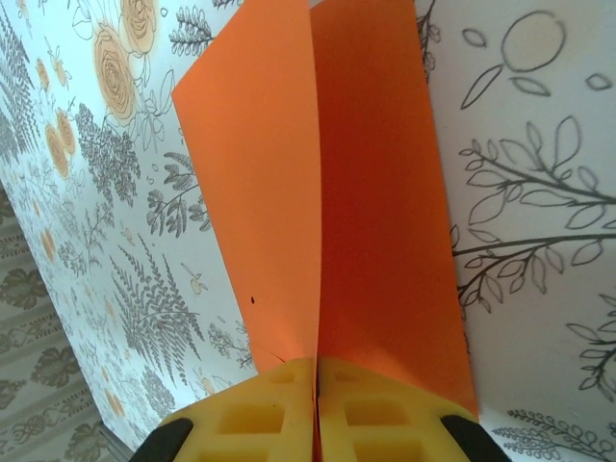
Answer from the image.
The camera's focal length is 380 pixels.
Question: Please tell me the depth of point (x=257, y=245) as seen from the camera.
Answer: Its depth is about 5.0 in.

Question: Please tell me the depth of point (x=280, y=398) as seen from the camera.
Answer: Its depth is about 2.7 in.

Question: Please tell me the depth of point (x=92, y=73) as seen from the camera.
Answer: Its depth is about 7.4 in.

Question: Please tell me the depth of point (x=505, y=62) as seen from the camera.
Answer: Its depth is about 2.5 in.

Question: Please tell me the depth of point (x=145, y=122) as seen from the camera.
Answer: Its depth is about 6.4 in.

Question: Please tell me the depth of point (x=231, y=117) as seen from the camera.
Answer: Its depth is about 4.6 in.

